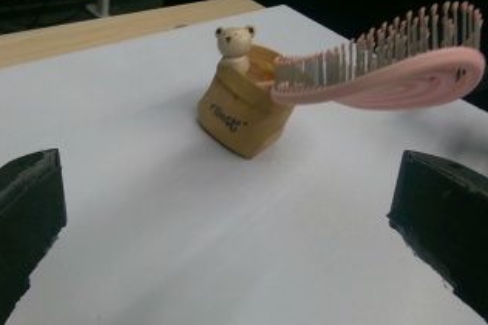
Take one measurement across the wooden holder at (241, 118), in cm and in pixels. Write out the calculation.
Physical size: about 9.9 cm
Edges: (225, 145), (274, 52)
Apparent size = sqrt((274 - 225)^2 + (145 - 52)^2) = 105 px
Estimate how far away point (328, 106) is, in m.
0.423
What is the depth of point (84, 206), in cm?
23.8
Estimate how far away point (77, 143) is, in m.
0.280
